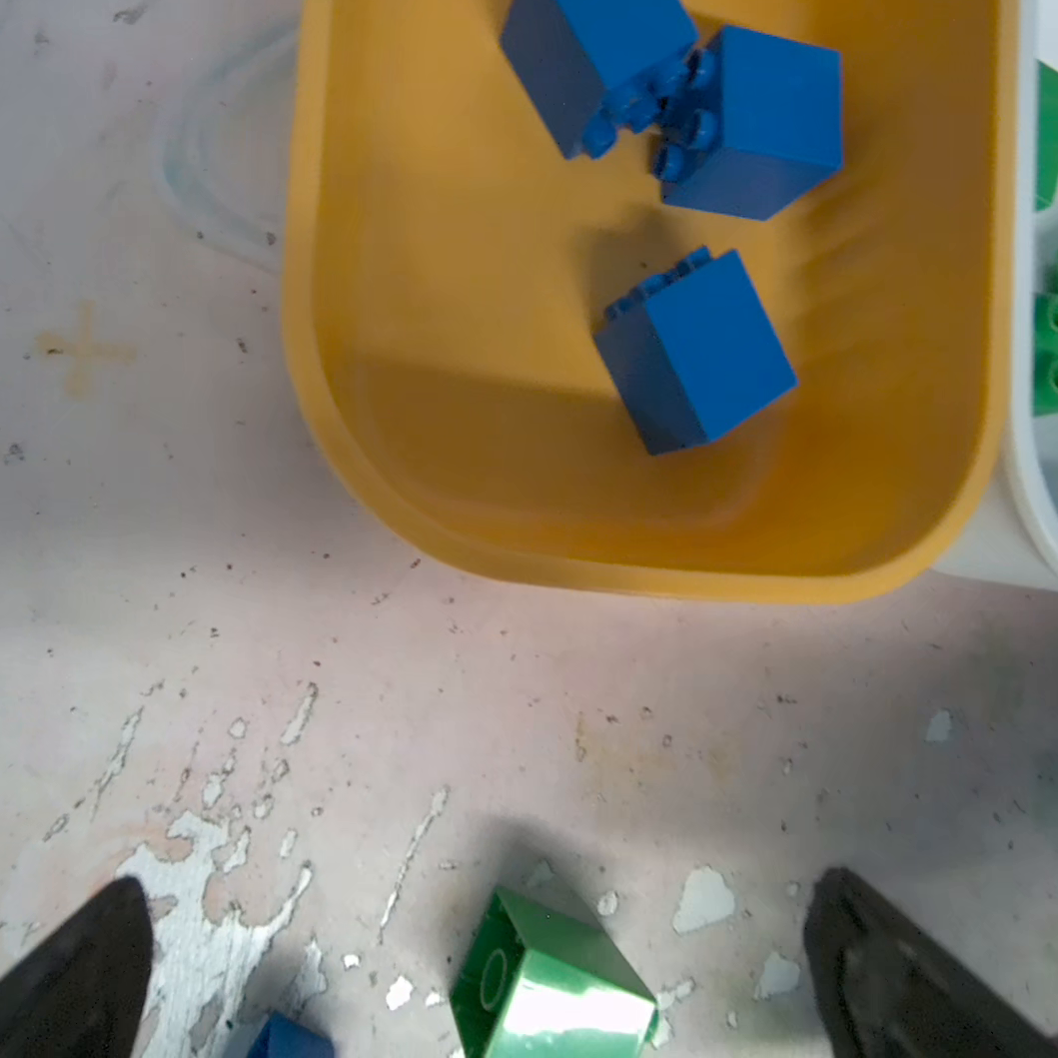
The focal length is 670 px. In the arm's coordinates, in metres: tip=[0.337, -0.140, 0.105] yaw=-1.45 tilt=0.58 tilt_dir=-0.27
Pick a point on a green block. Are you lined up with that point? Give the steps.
Green block: at (550, 997)
Going straight down, the gripper lands at: (384, 728)
Error right in the image ≈ 0.037 m
Error up in the image ≈ -0.055 m
Image right, in the arm's axes = (cos(yaw), sin(yaw)) = (cos(-1.45), sin(-1.45)) = (0.121, -0.993)
Image up, in the arm's axes = (-sin(yaw), cos(yaw)) = (0.993, 0.121)
Move = error right · image right + error up · image up = 0.037 · (0.121, -0.993) + (-0.055) · (0.993, 0.121) = (-0.050, -0.043) m
Target = tip + move = (0.337, -0.140) + (-0.050, -0.043) = (0.287, -0.183) m
Distance to move = √((-0.050)² + (-0.043)²) = 0.066 m
Lined up (within 0.02 m)? 0.066 ≥ 0.02, so no
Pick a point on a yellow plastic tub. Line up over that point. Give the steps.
Yellow plastic tub: at (465, 248)
Going straight down, the gripper lands at: (384, 728)
Error right in the image ≈ 0.022 m
Error up in the image ≈ 0.128 m
Image right, in the arm's axes = (cos(yaw), sin(yaw)) = (cos(-1.45), sin(-1.45)) = (0.121, -0.993)
Image up, in the arm's axes = (-sin(yaw), cos(yaw)) = (0.993, 0.121)
Move = error right · image right + error up · image up = 0.022 · (0.121, -0.993) + 0.128 · (0.993, 0.121) = (0.130, -0.006) m
Target = tip + move = (0.337, -0.140) + (0.130, -0.006) = (0.467, -0.146) m
Distance to move = √(0.130² + (-0.006)²) = 0.130 m
Lined up before moving (within 0.02 m)? 0.130 ≥ 0.02, so no
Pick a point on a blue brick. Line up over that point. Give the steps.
Blue brick: at (751, 127)
Going straight down, the gripper lands at: (384, 728)
Error right in the image ≈ 0.093 m
Error up in the image ≈ 0.153 m
Image right, in the arm's axes = (cos(yaw), sin(yaw)) = (cos(-1.45), sin(-1.45)) = (0.121, -0.993)
Image up, in the arm's axes = (-sin(yaw), cos(yaw)) = (0.993, 0.121)
Move = error right · image right + error up · image up = 0.093 · (0.121, -0.993) + 0.153 · (0.993, 0.121) = (0.163, -0.074) m
Target = tip + move = (0.337, -0.140) + (0.163, -0.074) = (0.500, -0.214) m
Distance to move = √(0.163² + (-0.074)²) = 0.179 m
Lined up before moving (within 0.02 m)? 0.179 ≥ 0.02, so no
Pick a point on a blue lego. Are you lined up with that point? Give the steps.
Blue lego: at (597, 36)
Going straight down, the gripper lands at: (384, 728)
Error right in the image ≈ 0.048 m
Error up in the image ≈ 0.168 m
Image right, in the arm's axes = (cos(yaw), sin(yaw)) = (cos(-1.45), sin(-1.45)) = (0.121, -0.993)
Image up, in the arm's axes = (-sin(yaw), cos(yaw)) = (0.993, 0.121)
Move = error right · image right + error up · image up = 0.048 · (0.121, -0.993) + 0.168 · (0.993, 0.121) = (0.173, -0.027) m
Target = tip + move = (0.337, -0.140) + (0.173, -0.027) = (0.510, -0.167) m
Distance to move = √(0.173² + (-0.027)²) = 0.175 m
Lined up (within 0.02 m)? 0.175 ≥ 0.02, so no
